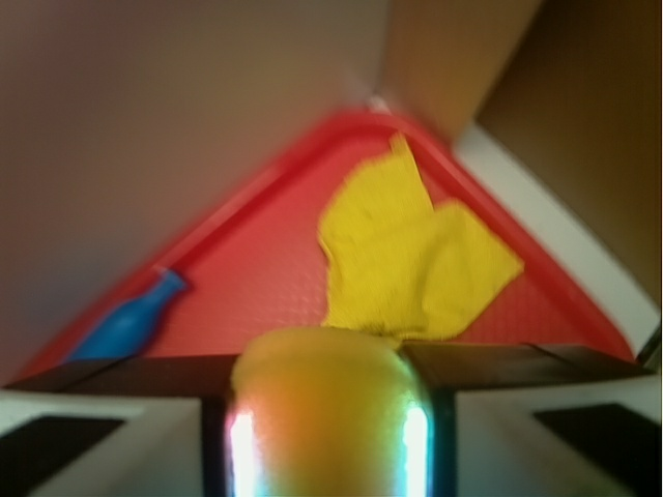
Which sits closer to the camera, the spot at pixel (432, 136) or the spot at pixel (178, 70), in this frame?

The spot at pixel (178, 70).

I'm wondering how far the spot at pixel (178, 70) is from the spot at pixel (377, 283). A rough figure will do. Say it as you would aloud.

One hundred fifty-seven millimetres.

What's the camera's distance to the spot at pixel (401, 313)? A rough figure will do. Say it as you would aloud.

Two hundred three millimetres.

Would you say the spot at pixel (70, 82) or the spot at pixel (377, 283) is farther from the camera?

The spot at pixel (377, 283).

the depth at the spot at pixel (456, 188)? A rough figure will do. Say it as you would aloud.

Two hundred forty-two millimetres.

quick q: the spot at pixel (98, 163) under 70 millimetres from the cam? (yes/no)

No.

What's the length of the vector from the spot at pixel (456, 188) to the spot at pixel (401, 313)? A rough figure will do. Say it as you would aloud.

One hundred three millimetres.

